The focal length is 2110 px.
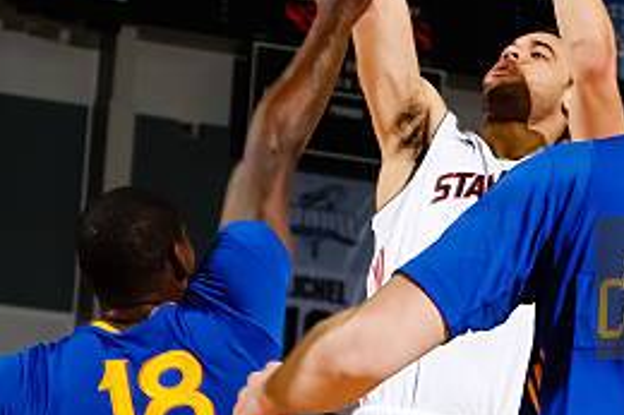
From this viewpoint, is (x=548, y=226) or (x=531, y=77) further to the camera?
(x=531, y=77)

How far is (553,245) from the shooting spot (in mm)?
3073

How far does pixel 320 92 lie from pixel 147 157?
36.8 feet

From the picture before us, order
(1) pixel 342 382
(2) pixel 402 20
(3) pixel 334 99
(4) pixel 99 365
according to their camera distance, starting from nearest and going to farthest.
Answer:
(1) pixel 342 382, (4) pixel 99 365, (2) pixel 402 20, (3) pixel 334 99

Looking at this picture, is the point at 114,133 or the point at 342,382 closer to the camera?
the point at 342,382

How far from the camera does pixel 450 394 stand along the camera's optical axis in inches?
223

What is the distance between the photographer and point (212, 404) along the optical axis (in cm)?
447

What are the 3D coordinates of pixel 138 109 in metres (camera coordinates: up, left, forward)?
(0.71, 1.24, 15.24)

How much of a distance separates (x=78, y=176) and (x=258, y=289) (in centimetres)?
1073

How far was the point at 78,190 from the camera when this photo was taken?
15.1m

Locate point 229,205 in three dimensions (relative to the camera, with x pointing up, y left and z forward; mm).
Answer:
(5, 169, 4347)

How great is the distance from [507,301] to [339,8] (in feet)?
3.94

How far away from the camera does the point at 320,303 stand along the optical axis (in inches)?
589

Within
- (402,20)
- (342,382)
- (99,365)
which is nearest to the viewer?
(342,382)

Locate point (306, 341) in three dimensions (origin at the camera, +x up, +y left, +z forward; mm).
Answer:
(-186, 8, 2937)

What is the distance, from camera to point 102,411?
443 centimetres

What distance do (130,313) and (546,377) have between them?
162cm

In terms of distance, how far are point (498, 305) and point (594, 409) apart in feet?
0.67

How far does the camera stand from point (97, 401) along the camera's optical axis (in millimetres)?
4433

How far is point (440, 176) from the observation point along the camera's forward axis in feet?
18.9

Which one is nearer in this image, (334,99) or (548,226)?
(548,226)

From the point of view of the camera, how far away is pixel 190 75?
50.3ft

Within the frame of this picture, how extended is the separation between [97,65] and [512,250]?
12.4 meters
